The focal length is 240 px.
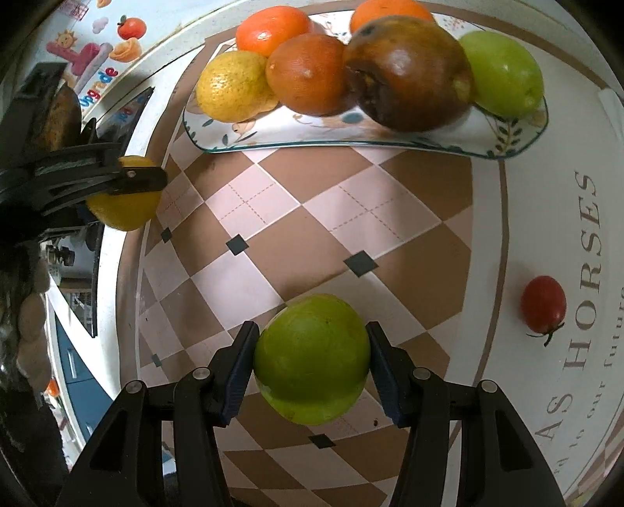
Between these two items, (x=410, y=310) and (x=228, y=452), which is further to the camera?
(x=228, y=452)

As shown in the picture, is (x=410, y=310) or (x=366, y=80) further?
(x=410, y=310)

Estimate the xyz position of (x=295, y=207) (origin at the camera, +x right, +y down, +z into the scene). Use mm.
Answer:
(-9, -35, 146)

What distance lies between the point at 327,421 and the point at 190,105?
9.54 inches

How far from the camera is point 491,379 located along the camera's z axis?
9.9 cm

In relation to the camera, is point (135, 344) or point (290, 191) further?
point (135, 344)

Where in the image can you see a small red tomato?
(543, 305)

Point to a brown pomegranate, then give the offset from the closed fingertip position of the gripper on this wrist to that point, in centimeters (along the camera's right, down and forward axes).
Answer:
(406, 74), offset (3.6, -11.1, -6.3)

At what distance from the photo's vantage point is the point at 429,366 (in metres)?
0.114

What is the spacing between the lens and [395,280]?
0.406 feet

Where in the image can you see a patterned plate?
(503, 133)

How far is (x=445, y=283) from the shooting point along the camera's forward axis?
0.115 m

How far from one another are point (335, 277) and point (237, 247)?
0.070 meters

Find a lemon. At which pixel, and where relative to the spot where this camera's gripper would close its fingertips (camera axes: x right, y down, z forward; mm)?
[125, 209], offset (-138, -78, 7)

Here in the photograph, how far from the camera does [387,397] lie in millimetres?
75

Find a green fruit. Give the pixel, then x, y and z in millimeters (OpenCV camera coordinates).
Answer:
(312,359), at (1, 35, 85)

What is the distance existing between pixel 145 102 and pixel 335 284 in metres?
0.391

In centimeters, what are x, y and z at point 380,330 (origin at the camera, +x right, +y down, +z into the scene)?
(3.1, 3.0, 10.3)

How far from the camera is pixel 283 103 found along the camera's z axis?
11.7cm

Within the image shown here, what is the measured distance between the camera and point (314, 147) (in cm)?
14.4

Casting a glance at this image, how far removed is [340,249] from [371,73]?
9.3cm

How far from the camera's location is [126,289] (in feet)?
0.676

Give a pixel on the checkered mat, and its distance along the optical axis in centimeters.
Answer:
(335, 218), 13.7 centimeters
